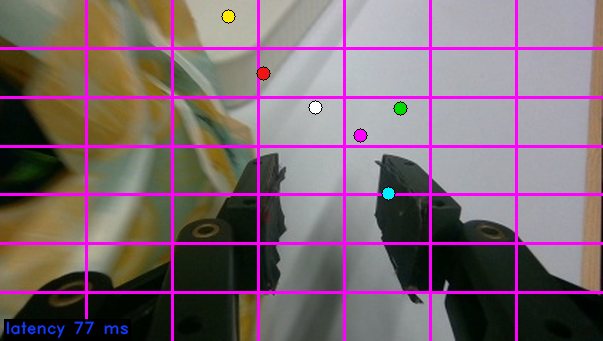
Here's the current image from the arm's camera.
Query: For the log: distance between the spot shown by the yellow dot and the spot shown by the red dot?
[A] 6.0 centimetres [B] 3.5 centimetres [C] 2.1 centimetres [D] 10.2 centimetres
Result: [A] 6.0 centimetres
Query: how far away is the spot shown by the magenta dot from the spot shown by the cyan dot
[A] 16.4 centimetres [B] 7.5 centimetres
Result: [B] 7.5 centimetres
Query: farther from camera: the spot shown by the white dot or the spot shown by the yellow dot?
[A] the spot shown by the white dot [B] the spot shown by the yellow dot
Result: [B] the spot shown by the yellow dot
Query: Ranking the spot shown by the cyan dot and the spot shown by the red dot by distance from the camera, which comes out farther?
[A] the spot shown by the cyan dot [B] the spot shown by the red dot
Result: [B] the spot shown by the red dot
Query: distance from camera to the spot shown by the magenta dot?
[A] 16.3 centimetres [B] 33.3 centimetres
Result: [A] 16.3 centimetres
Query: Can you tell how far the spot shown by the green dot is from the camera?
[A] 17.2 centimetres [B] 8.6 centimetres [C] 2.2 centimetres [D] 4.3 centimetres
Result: [A] 17.2 centimetres
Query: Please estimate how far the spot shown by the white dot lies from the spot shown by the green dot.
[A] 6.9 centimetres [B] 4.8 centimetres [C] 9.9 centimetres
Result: [B] 4.8 centimetres
